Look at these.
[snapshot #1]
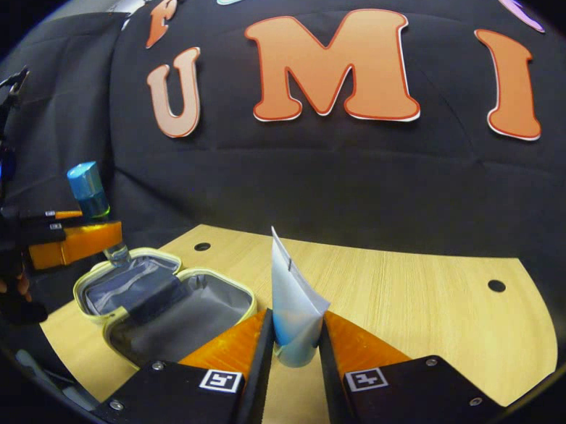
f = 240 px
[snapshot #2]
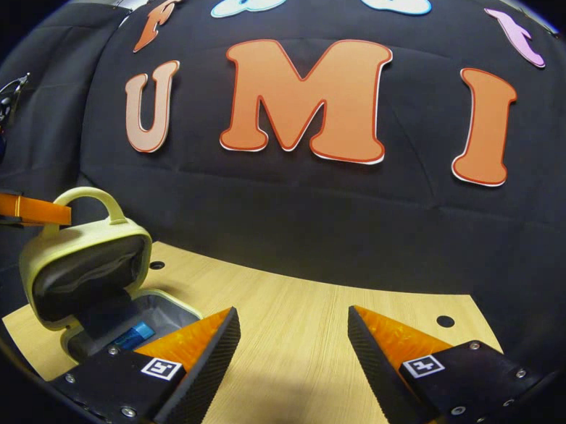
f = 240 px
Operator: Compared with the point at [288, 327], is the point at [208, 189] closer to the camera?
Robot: No
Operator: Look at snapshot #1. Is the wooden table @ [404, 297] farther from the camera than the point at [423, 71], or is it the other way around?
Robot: The wooden table @ [404, 297]
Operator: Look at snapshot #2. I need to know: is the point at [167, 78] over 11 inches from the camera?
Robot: Yes
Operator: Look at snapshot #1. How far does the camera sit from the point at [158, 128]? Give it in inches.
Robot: 26.2 inches
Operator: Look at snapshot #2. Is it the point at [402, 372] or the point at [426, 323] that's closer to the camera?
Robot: The point at [402, 372]
